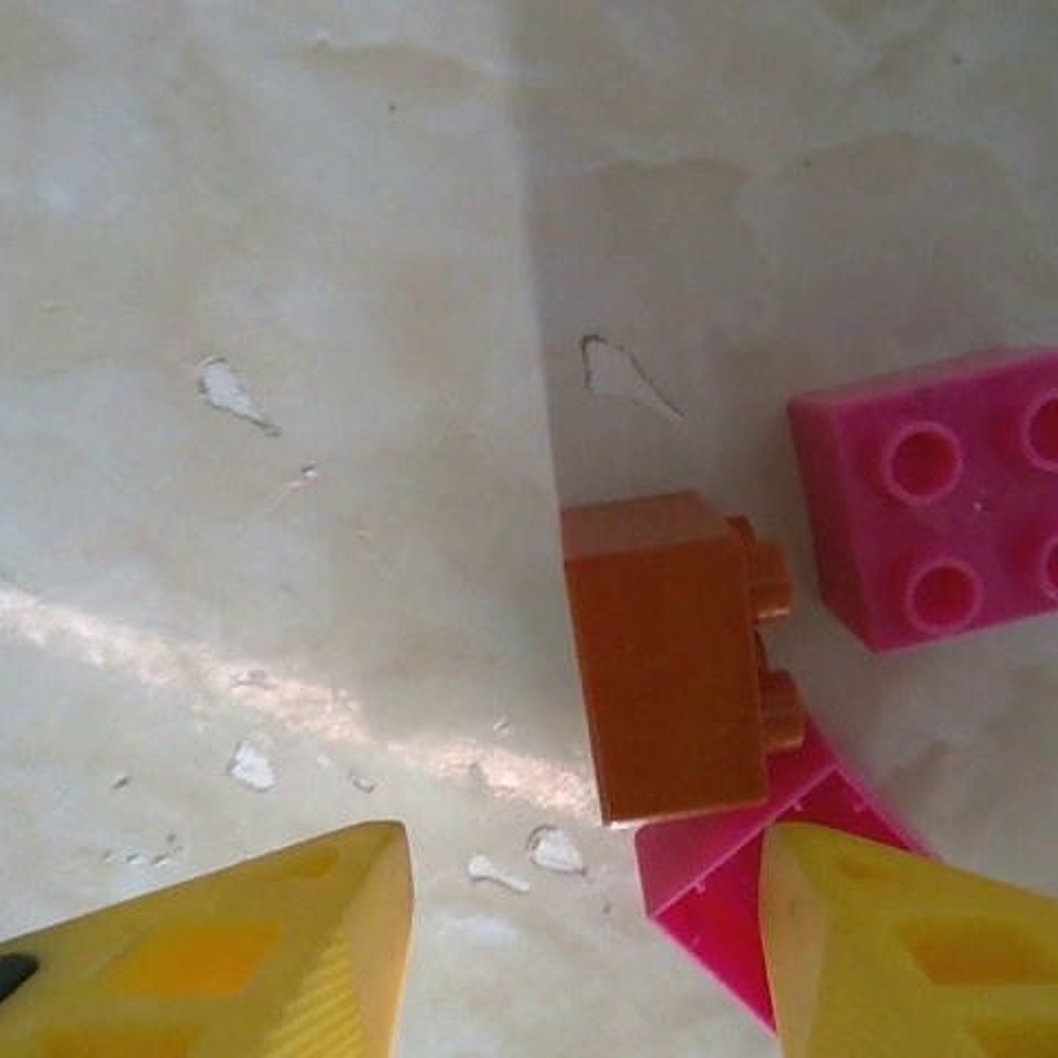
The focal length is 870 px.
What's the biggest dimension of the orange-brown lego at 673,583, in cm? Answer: Maybe 4.0 cm.
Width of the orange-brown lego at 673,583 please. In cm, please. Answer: Roughly 1.9 cm.
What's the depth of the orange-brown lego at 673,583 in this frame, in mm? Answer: The camera is 92 mm from the orange-brown lego at 673,583.
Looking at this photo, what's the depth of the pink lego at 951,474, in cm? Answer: Approximately 9.7 cm.
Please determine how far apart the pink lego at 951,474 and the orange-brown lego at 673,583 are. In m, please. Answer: Around 0.035 m.
